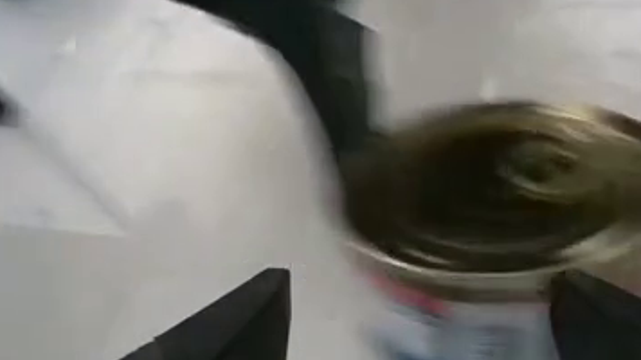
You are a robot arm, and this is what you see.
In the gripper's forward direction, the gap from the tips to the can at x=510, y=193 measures 41 mm.
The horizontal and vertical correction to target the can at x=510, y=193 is 25 mm to the right and 5 mm up.
